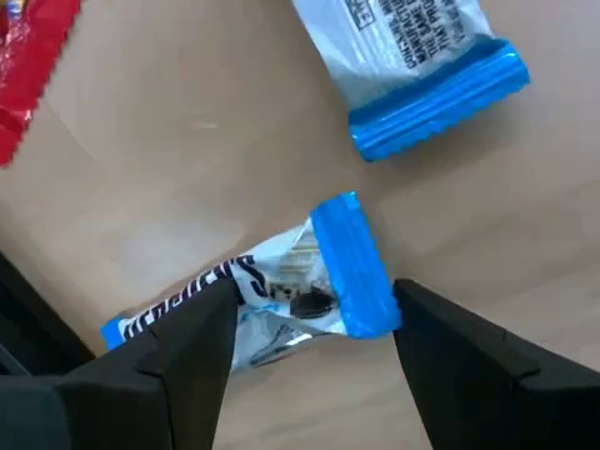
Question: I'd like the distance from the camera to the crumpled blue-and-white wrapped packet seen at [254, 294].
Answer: 10.4 centimeters

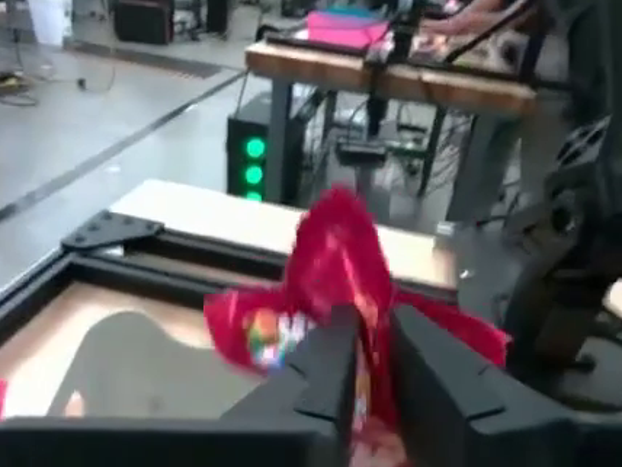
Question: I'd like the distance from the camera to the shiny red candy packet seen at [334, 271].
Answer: 10.9 centimeters

